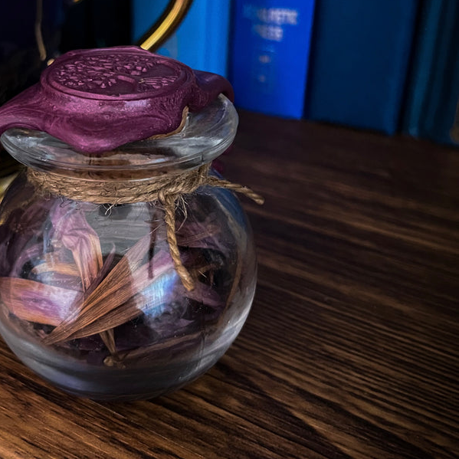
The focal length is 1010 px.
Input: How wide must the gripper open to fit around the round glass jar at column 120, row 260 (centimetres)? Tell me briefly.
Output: Around 5.9 cm, I'd say.
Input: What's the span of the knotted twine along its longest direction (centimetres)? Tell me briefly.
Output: around 4.5 cm
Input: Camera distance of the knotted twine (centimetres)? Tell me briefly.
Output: Depth: 19.2 cm.
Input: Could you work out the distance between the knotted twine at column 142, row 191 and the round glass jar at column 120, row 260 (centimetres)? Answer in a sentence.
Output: My estimate is 1.4 cm.
